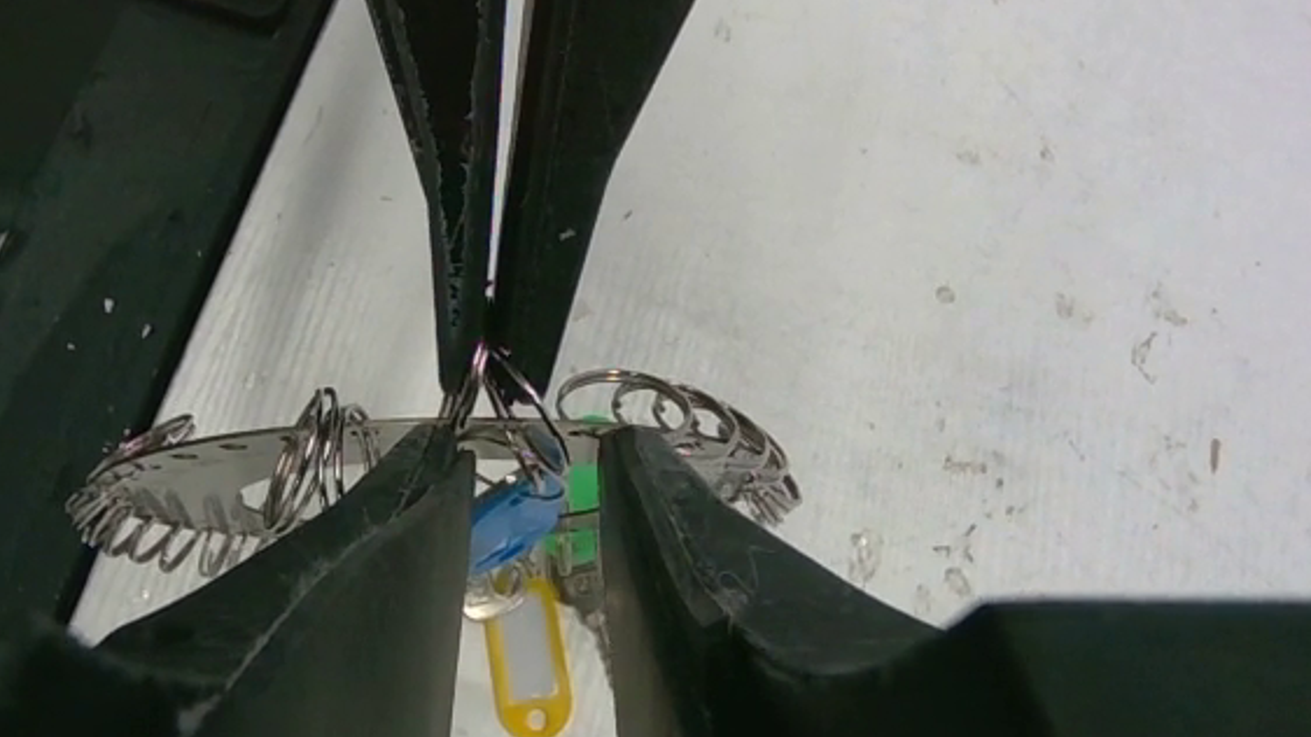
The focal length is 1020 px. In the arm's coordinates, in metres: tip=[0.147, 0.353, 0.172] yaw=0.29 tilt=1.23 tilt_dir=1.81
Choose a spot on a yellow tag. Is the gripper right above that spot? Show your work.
Yellow tag: at (521, 635)
Going straight down, the gripper lands at: (526, 458)
Gap right in the picture ≈ 0.017 m
Gap up in the picture ≈ -0.017 m
Picture right, in the arm's axes = (cos(yaw), sin(yaw)) = (cos(0.29), sin(0.29)) = (0.958, 0.286)
Picture up, in the arm's axes = (-sin(yaw), cos(yaw)) = (-0.286, 0.958)
Move = gap right × picture right + gap up × picture up = 0.017 × (0.958, 0.286) + (-0.017) × (-0.286, 0.958) = (0.021, -0.011) m
Target = tip + move = (0.147, 0.353) + (0.021, -0.011) = (0.168, 0.342) m
Distance to move = √(0.021² + (-0.011)²) = 0.024 m
Lined up (within 0.02 m)? 0.024 ≥ 0.02, so no
